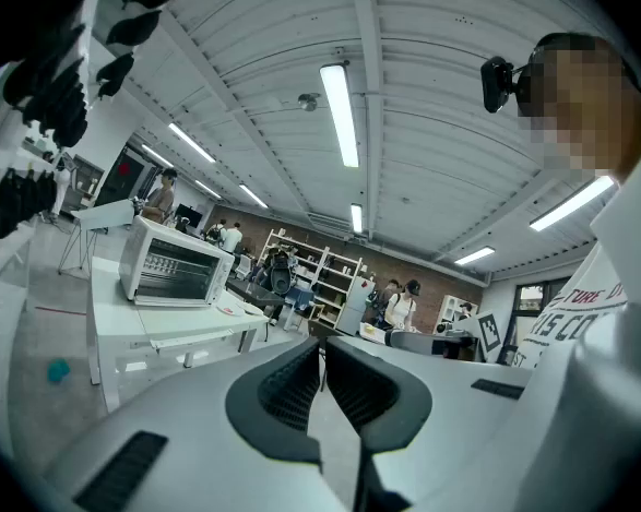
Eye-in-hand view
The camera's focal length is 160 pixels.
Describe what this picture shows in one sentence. A fisheye camera looks over a gripper's black ridged fingers into a bright room with a white ceiling and long lights, where a toaster oven sits on a white table, people stand near shelves along a brick wall, and a person with a blurred face and head-mounted device is close by on the right.
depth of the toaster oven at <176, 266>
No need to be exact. Close to 0.5 meters.
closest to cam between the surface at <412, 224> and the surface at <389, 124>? Pretty sure it's the surface at <389, 124>.
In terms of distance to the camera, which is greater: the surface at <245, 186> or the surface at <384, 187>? The surface at <245, 186> is the more distant one.
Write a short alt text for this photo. Wide-angle view from a gripper with dark jaws, looking across a busy workshop-like room with white tables, shelves and several people.
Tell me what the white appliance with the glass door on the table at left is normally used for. It is normally used for heating, toasting or baking food.
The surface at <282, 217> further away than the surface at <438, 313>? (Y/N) Y
